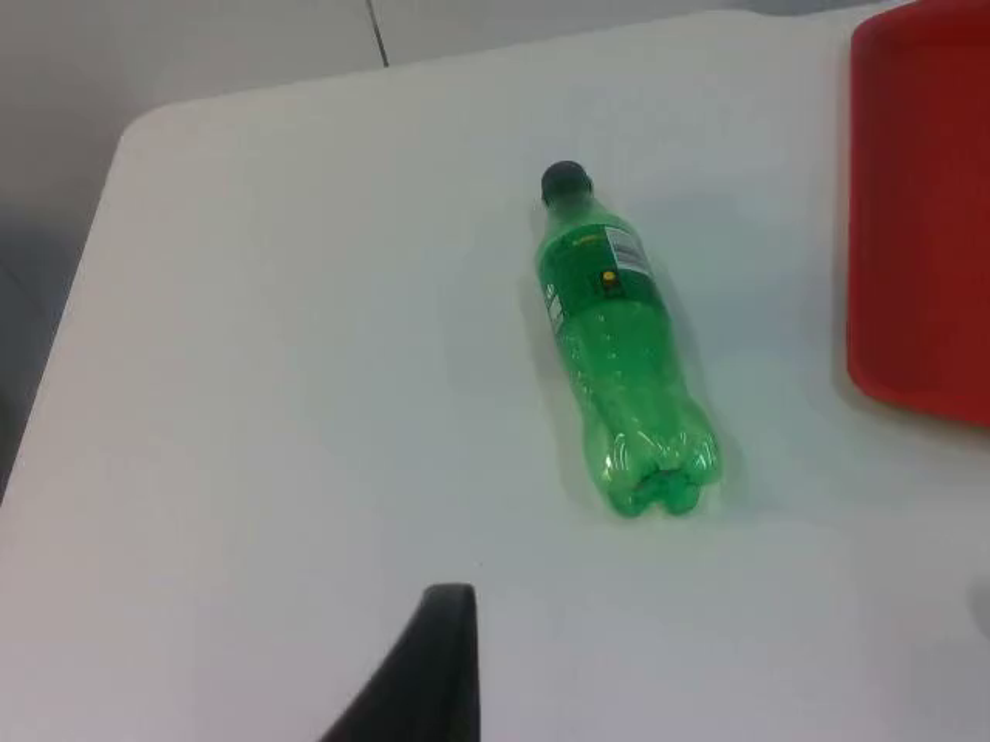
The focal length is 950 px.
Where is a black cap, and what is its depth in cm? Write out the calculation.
Location: (565, 176)
Edge pixels: (542, 185), (587, 173)
Span in the image = √((587 − 542)² + (185 − 173)²) = 47 px
Physical span ≈ 2.8 cm
Depth = focal length × physical span / span in the image = 950 × 2.8 / 47 = 56.6 cm
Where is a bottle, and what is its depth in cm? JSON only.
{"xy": [652, 449], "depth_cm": 42.6}
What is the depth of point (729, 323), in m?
0.527
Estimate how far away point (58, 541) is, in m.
0.499
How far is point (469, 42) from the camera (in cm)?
73.3
